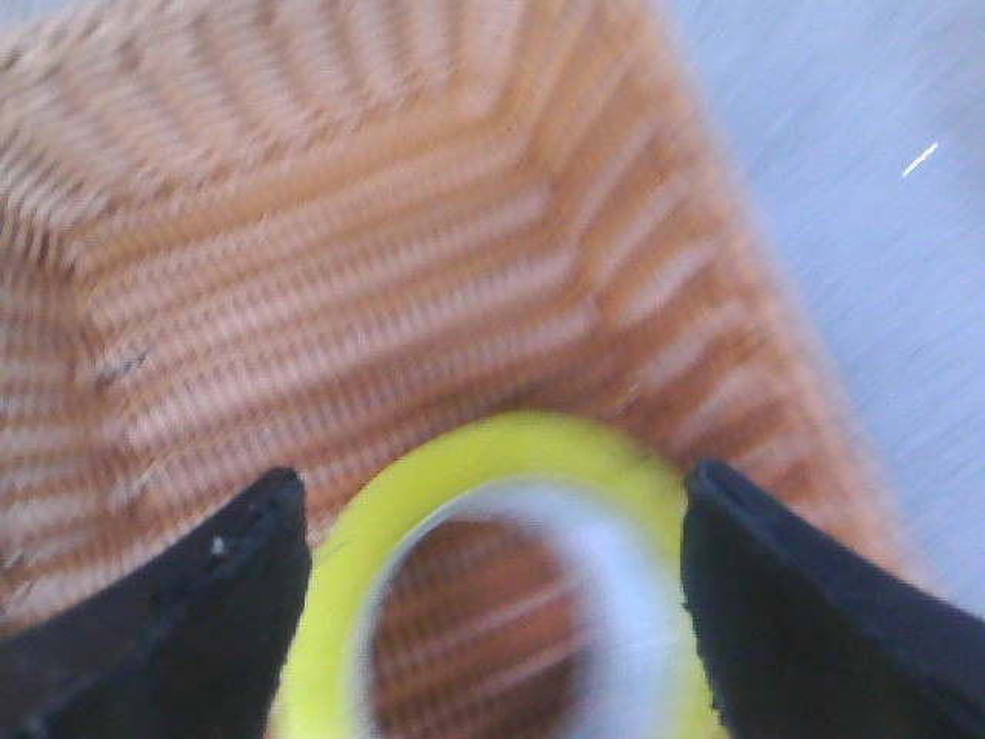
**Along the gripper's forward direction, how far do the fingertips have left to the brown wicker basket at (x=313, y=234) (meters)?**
Looks like 0.179 m.

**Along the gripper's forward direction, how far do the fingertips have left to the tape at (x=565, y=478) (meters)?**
Looks like 0.092 m.

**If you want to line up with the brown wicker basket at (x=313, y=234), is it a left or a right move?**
left

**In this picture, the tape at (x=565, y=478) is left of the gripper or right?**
Going by the photo, right.

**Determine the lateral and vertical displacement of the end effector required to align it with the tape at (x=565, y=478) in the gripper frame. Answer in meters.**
The gripper should go 0.022 m to the right and 0.042 m down.

